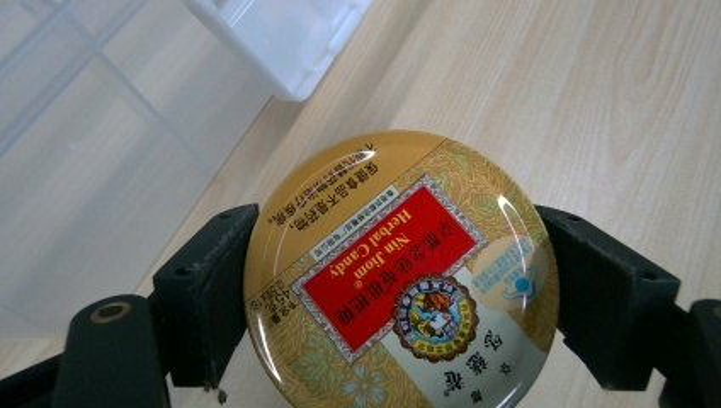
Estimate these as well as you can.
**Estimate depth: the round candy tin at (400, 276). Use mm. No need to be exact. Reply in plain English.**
The depth is 75 millimeters.

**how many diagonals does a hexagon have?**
A hexagon has nine diagonals.

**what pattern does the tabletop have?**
It has a pale wood grain pattern.

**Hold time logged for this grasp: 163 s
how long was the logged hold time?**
The logged hold time was 163 s.

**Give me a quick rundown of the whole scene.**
A black gripper is holding a round gold tin of Nin Jiom Herbal Candy, with a red label on its lid. Behind it is a light wood-look surface, with white and translucent plastic at the upper left.

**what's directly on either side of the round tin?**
Black gripper fingers.

